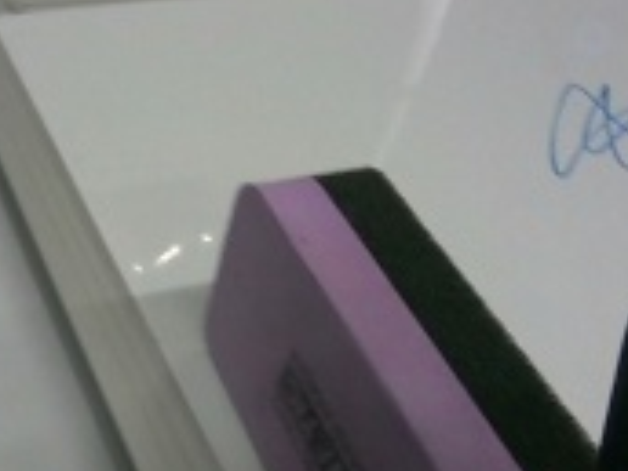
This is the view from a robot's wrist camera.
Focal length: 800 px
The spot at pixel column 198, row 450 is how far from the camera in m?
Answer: 0.160
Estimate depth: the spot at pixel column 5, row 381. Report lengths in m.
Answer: 0.169
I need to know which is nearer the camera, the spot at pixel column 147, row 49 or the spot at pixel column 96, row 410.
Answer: spot at pixel column 96, row 410
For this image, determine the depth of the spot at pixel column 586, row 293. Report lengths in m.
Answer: 0.233
